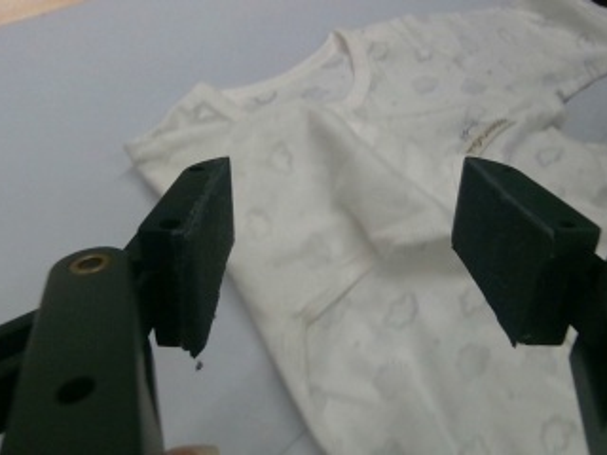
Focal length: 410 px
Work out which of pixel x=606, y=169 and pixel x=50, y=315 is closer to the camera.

Pixel x=50, y=315 is nearer the lens.

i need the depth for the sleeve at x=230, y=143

Around 0.217 meters.

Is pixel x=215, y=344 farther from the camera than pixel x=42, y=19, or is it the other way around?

The farther one is pixel x=42, y=19.

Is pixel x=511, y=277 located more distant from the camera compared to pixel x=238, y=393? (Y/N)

N

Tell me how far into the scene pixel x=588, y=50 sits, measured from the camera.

Roughly 0.319 meters.

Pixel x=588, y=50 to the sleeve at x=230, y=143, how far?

0.302 meters or so.

